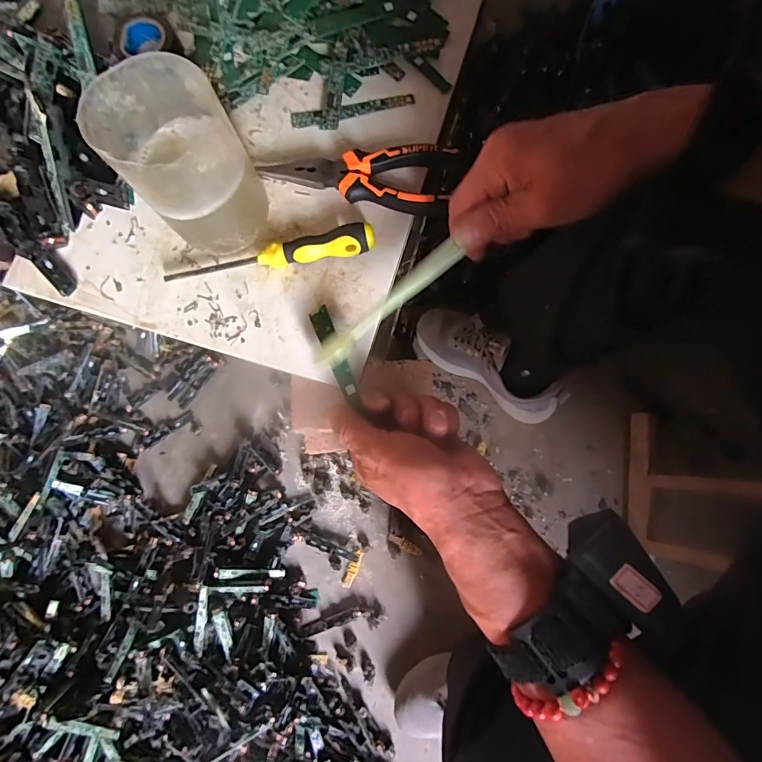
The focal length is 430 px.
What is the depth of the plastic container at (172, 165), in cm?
28.0
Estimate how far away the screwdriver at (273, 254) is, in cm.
31.7
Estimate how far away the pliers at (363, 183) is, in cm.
32.6
